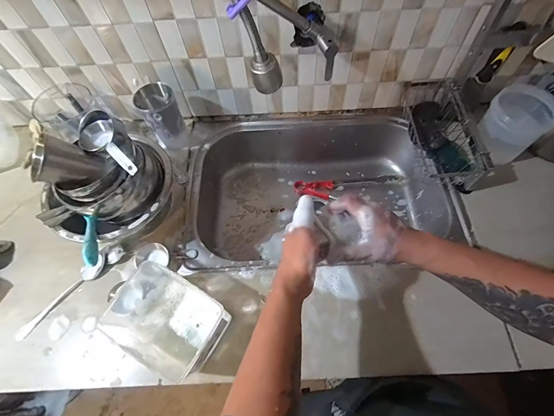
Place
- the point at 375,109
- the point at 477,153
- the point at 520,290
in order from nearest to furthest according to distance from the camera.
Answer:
1. the point at 520,290
2. the point at 477,153
3. the point at 375,109

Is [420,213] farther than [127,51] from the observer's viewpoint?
Yes

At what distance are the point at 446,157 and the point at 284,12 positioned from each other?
1.445 ft

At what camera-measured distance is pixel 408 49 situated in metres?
0.58

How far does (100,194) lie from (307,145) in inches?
21.28

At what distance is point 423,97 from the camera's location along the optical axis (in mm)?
655

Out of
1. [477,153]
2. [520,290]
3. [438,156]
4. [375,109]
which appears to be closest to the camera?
[520,290]

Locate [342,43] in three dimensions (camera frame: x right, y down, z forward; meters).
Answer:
(0.129, -0.319, 0.568)

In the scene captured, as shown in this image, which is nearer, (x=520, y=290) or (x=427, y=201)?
(x=520, y=290)

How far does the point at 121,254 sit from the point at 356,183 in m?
0.60

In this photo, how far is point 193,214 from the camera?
2.094ft

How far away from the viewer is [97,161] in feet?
1.63

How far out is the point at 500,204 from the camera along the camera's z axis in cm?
60.7

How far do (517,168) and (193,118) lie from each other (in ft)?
2.46

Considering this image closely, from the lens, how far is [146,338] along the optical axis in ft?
1.60

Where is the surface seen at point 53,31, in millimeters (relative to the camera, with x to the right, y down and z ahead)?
(-405, -318, 552)

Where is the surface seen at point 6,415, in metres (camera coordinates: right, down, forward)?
(-1.030, 0.793, 1.094)

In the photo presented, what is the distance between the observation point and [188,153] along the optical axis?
692mm

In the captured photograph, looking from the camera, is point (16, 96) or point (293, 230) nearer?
point (293, 230)

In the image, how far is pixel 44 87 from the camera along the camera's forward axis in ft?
2.13

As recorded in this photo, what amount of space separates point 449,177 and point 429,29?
289mm

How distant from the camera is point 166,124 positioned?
632 millimetres

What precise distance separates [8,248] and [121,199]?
0.974ft
